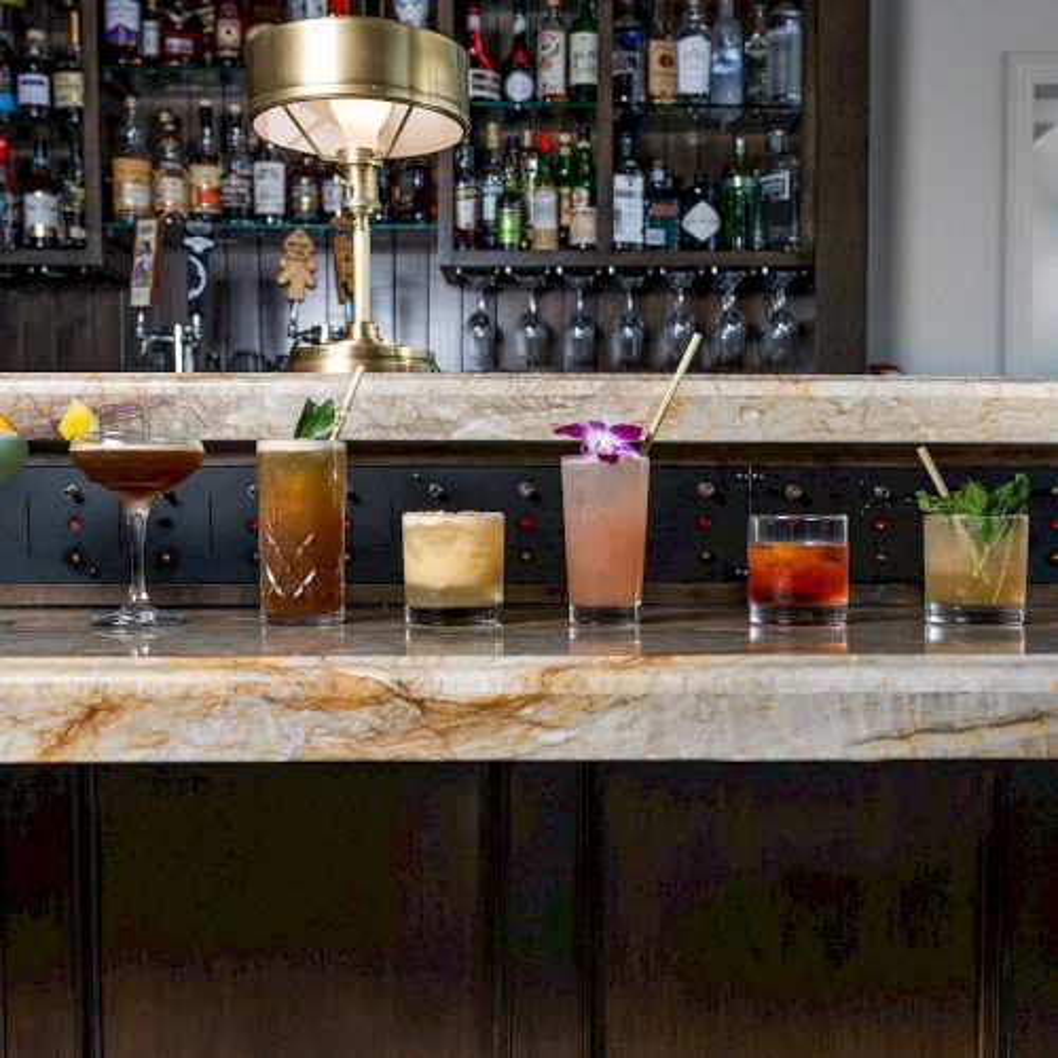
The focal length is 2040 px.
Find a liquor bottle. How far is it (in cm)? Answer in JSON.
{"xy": [489, 189], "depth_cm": 402.3}
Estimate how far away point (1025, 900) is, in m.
1.759
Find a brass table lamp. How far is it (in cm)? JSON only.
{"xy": [356, 132], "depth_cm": 242.7}
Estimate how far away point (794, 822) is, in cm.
175.7
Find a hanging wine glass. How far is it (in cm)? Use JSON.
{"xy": [676, 324], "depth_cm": 413.9}
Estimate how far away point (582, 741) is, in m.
1.580
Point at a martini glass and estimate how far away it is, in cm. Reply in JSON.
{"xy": [136, 496], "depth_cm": 183.5}
